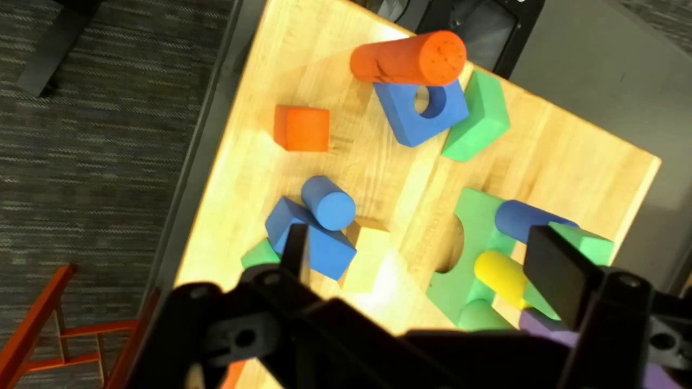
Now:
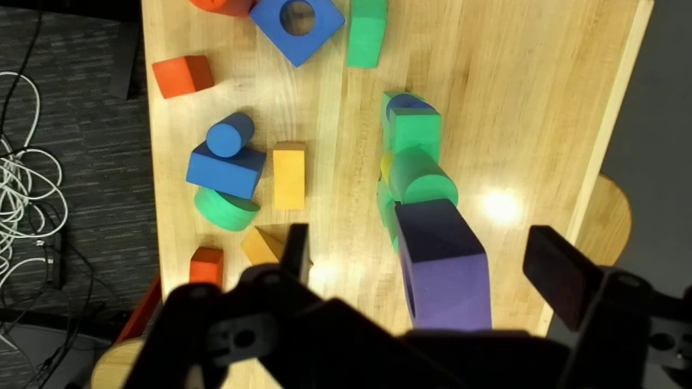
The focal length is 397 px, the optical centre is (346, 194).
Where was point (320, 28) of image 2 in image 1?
[447, 116]
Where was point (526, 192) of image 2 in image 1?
hidden
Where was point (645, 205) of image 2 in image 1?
hidden
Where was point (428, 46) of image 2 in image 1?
[510, 155]
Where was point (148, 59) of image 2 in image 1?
[243, 92]
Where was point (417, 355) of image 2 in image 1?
on the gripper
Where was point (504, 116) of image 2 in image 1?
hidden
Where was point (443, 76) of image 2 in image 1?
[514, 184]
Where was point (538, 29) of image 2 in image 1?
[589, 162]
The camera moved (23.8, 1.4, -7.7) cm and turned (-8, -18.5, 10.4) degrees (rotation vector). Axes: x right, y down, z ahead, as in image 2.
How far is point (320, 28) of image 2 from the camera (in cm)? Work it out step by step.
In image 1: (447, 116)
Lens distortion: small
With the camera's turn undone = (447, 116) rotated by (8, 18.5, -10.4) degrees = (584, 6)
Disparity in x = 584 − 320 = 264 px
Pixels from centre = 584 − 346 = 238 px
Depth = (focal length × move right − pixels from centre × move ahead) ÷ disparity = (397 × 23.8 − 238 × (-7.7)) ÷ 264 = (9448.6 − (-1832.6)) ÷ 264 = 11281.2 ÷ 264 = 42.7 cm
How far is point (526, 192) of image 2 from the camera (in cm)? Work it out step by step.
In image 1: hidden, so can't triangulate
Estimated depth ≈ 55.2 cm
